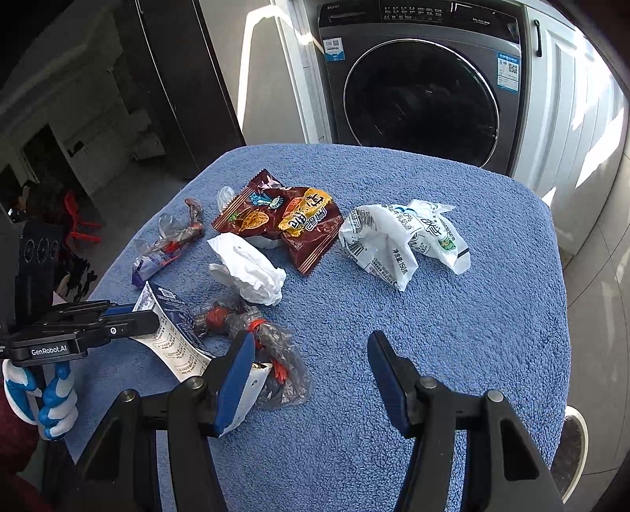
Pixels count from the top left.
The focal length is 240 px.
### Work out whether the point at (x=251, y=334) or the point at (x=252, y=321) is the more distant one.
The point at (x=252, y=321) is farther.

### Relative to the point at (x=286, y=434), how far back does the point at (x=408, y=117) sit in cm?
Around 42.1 cm deeper.

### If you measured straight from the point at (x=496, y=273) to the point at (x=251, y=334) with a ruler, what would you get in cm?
I'd say 20.9 cm.

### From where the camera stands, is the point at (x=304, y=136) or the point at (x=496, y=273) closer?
The point at (x=496, y=273), I think.

